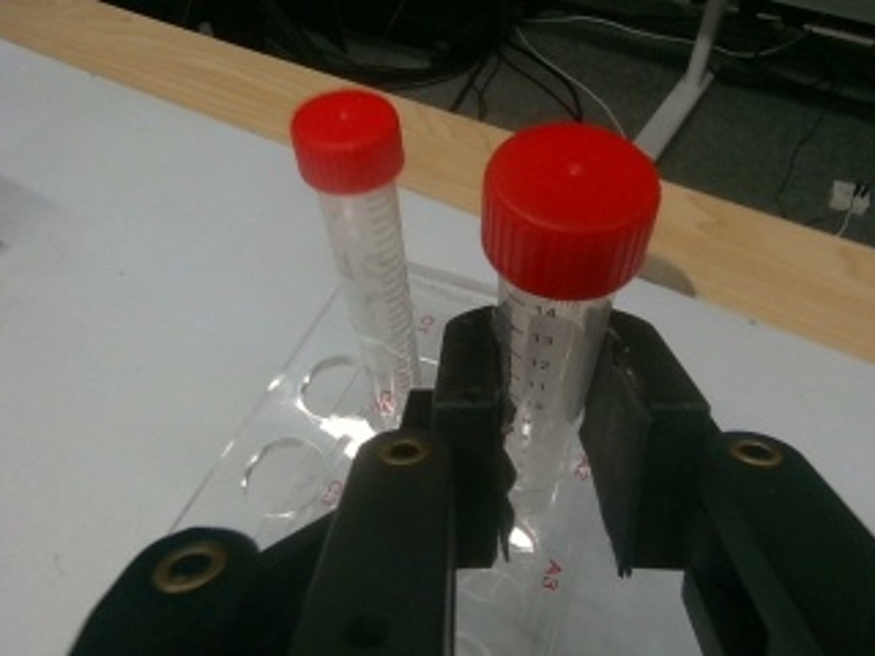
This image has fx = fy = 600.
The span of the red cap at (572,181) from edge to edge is 1.6cm.
